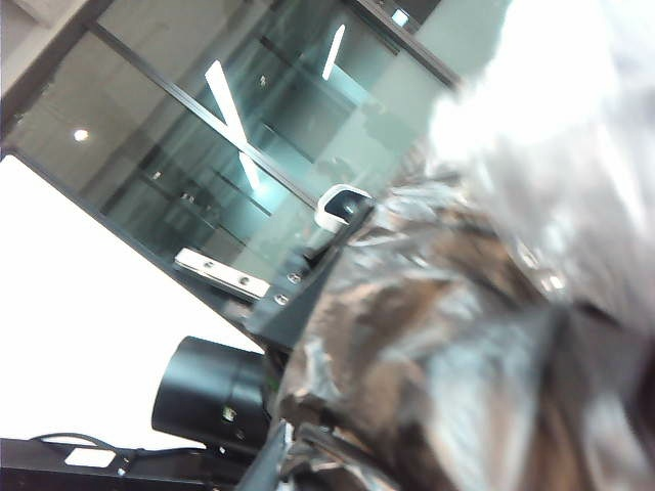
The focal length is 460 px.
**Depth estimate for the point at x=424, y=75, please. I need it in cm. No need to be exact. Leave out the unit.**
277

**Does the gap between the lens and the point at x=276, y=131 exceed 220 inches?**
no

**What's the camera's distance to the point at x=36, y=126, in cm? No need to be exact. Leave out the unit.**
276

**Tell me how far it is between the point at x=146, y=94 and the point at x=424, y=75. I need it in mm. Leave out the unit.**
1945

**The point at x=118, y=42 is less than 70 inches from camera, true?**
no

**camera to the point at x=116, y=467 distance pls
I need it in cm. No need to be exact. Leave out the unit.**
31

